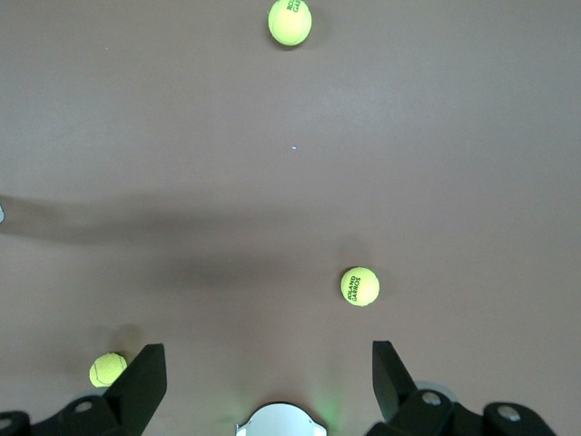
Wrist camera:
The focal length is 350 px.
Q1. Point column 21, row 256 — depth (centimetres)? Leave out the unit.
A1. 68.2

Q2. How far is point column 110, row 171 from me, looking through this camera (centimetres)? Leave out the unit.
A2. 64.4

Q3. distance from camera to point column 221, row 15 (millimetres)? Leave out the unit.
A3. 585

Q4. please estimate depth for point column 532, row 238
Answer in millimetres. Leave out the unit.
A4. 645

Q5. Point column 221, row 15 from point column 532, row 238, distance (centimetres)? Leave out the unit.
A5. 68.2

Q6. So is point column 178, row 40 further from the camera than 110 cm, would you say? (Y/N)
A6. N

